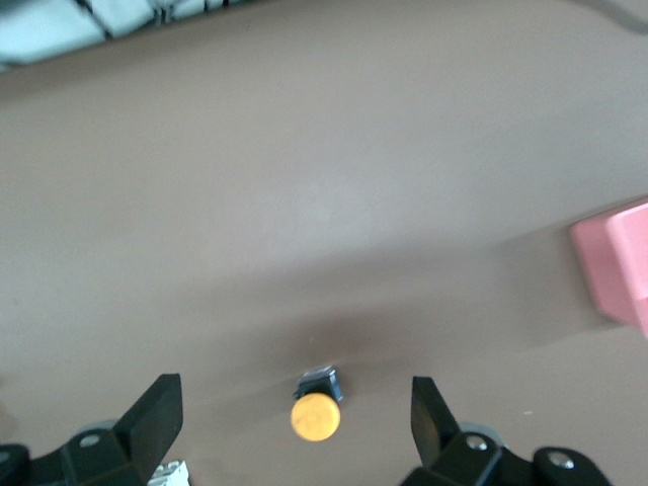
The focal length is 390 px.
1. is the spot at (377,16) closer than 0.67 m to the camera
yes
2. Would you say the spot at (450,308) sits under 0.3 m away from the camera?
no
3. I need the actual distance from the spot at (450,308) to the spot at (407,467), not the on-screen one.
0.165 m
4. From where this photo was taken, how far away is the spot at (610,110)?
0.379 m
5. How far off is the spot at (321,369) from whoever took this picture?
0.392 m
